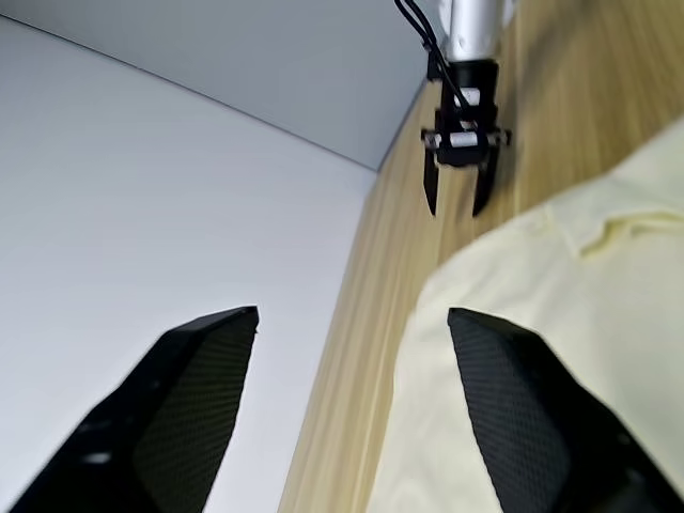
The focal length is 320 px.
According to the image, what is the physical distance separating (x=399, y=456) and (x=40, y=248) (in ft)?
2.547

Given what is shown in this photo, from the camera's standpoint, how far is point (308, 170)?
940 mm

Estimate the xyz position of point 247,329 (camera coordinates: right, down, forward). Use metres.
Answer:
(-0.029, 0.015, 0.094)

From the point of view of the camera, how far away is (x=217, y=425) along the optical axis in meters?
0.076

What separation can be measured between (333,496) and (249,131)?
0.899 metres

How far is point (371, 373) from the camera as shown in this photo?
50.4cm

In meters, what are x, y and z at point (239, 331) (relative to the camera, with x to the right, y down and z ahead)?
(-0.029, 0.015, 0.088)

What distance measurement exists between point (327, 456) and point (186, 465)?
0.552 meters

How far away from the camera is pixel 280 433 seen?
682mm

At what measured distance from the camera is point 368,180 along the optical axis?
998 millimetres

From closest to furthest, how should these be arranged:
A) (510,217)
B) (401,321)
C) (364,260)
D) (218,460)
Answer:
(218,460) → (510,217) → (401,321) → (364,260)

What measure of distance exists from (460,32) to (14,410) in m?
0.837

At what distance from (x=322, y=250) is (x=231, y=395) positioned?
783 mm

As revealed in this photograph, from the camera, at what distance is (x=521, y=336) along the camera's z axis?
0.232 feet

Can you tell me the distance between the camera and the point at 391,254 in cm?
61.4

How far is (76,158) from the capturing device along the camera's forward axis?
2.419ft

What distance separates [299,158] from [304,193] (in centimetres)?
12.2

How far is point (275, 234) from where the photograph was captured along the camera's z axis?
83.2 centimetres

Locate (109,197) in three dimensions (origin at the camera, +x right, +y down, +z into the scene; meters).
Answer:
(-0.536, -0.182, 0.730)

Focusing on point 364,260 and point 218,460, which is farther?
point 364,260

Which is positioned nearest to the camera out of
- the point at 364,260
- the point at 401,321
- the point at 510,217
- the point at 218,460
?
the point at 218,460

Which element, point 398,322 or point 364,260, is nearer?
point 398,322

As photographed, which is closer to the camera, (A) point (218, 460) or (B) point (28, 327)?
(A) point (218, 460)
